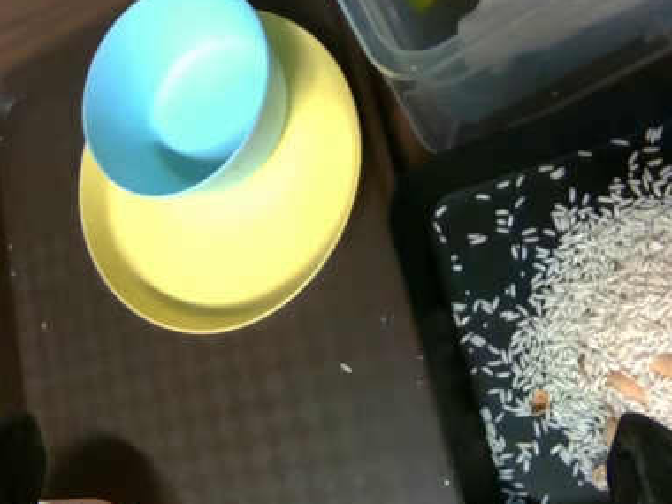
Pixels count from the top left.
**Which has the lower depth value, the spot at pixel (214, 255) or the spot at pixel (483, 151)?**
The spot at pixel (483, 151).

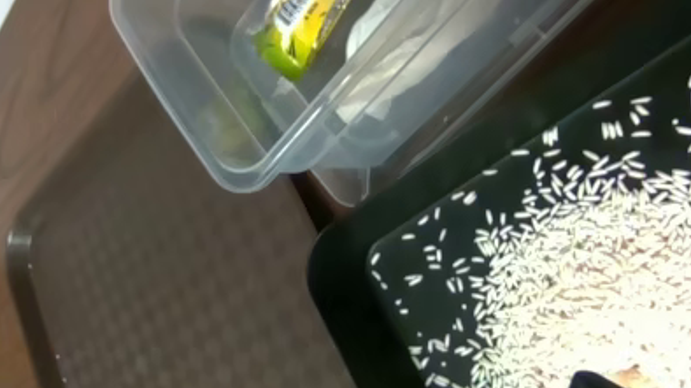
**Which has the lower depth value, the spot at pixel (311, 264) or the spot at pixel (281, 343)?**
The spot at pixel (311, 264).

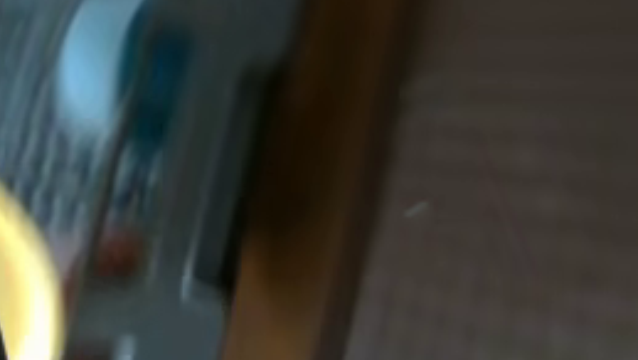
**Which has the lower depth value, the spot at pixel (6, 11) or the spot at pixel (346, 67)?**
The spot at pixel (346, 67).

